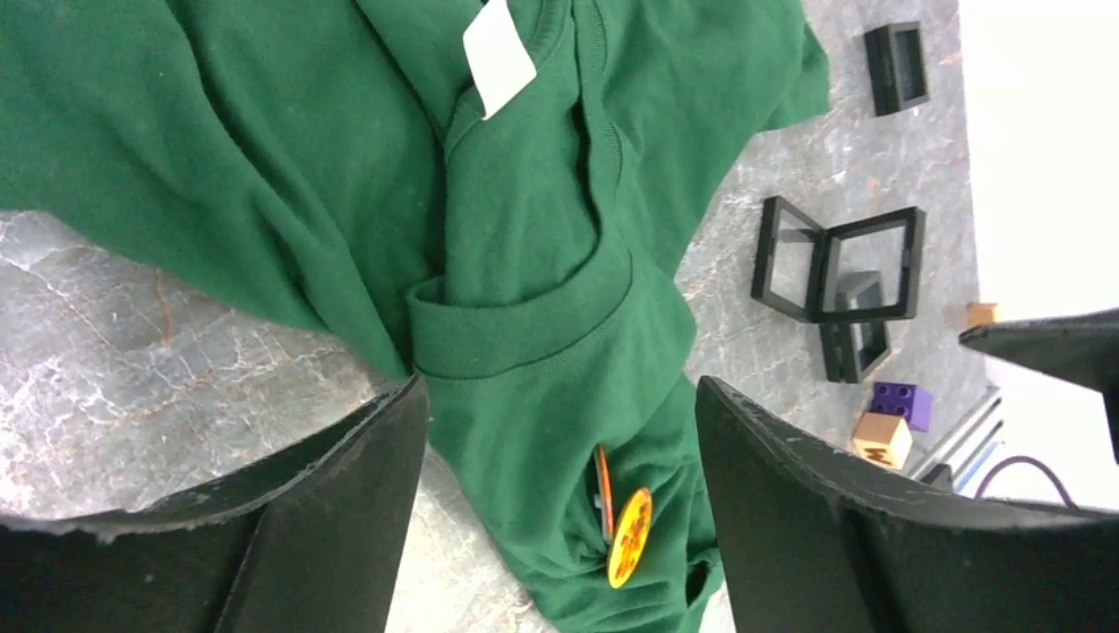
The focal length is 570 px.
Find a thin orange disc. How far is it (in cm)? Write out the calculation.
Pixel: (635, 521)
Edge pixels: (618, 587), (643, 487)
Size in the image = √((643 − 618)² + (587 − 487)²) = 103 px
Actual size ≈ 4.3 cm
Depth = focal length × actual size ÷ size in the image = 570 × 4.3 ÷ 103 = 23.8 cm
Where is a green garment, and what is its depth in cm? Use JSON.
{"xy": [254, 139], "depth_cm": 16.1}
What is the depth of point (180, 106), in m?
0.147
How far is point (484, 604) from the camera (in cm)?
24.3
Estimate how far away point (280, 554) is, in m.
0.071
